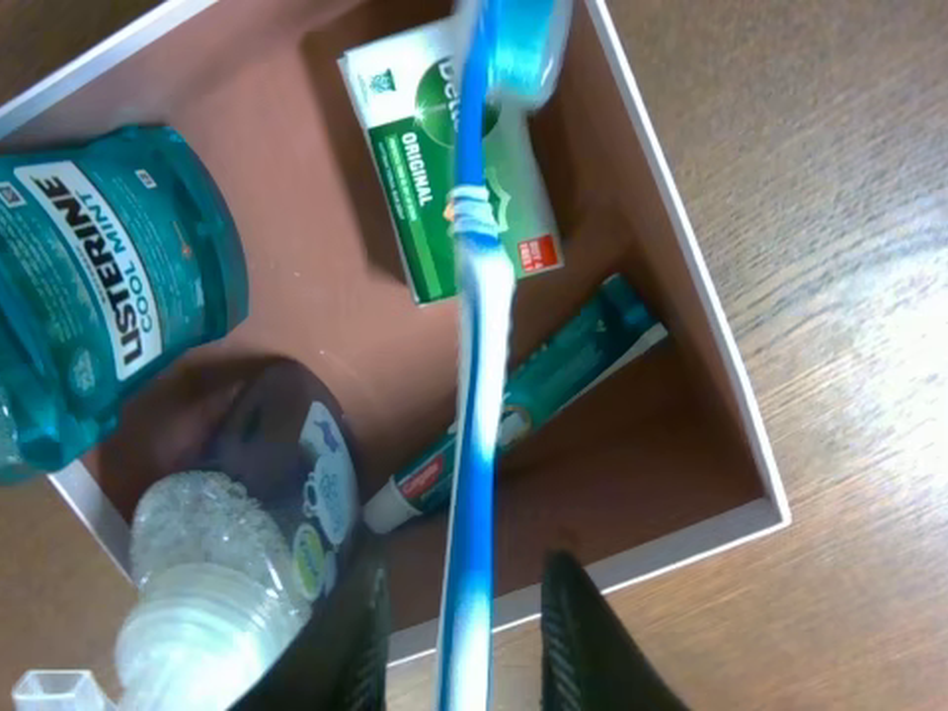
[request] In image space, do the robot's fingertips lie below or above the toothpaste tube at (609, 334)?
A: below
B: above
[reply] A: below
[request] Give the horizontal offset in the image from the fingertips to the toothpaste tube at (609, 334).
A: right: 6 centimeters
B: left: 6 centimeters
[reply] A: right: 6 centimeters
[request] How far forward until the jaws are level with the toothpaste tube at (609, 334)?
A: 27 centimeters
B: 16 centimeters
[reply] B: 16 centimeters
